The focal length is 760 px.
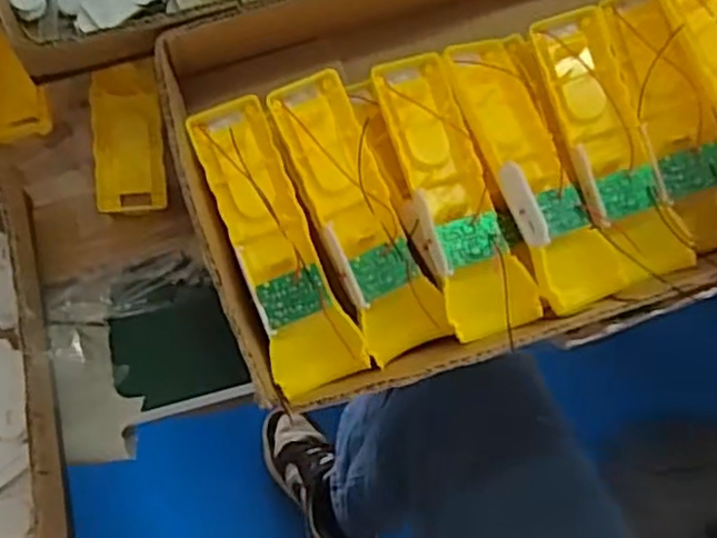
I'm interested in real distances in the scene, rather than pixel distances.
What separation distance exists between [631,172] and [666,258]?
5.4 cm

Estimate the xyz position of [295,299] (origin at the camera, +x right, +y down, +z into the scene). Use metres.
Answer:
(-0.034, 0.016, 0.402)

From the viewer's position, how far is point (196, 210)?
0.39 m

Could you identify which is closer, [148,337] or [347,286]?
[347,286]

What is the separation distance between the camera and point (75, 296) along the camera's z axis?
458mm

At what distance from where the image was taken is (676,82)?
44.8 cm

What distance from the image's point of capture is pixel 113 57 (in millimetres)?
387

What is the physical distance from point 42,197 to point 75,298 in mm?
68

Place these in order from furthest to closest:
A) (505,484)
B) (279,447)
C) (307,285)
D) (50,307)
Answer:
1. (279,447)
2. (505,484)
3. (50,307)
4. (307,285)

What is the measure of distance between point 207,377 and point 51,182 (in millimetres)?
159

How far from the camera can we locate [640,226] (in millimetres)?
457

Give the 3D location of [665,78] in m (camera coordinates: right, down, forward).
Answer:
(0.181, -0.112, 0.452)

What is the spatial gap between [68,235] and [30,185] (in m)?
0.04

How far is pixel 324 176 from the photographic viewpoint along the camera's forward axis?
421 mm

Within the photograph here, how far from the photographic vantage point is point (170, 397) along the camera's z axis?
0.45 meters

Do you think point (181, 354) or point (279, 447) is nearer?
point (181, 354)

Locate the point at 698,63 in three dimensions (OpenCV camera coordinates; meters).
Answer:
(0.189, -0.114, 0.426)

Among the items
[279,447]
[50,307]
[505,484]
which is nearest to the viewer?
[50,307]

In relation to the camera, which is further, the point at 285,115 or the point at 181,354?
the point at 181,354

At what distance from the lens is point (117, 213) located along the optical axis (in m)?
0.47

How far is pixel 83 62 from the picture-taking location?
38.6cm

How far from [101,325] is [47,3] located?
0.619 ft

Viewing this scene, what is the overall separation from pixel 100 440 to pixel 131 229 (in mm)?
131
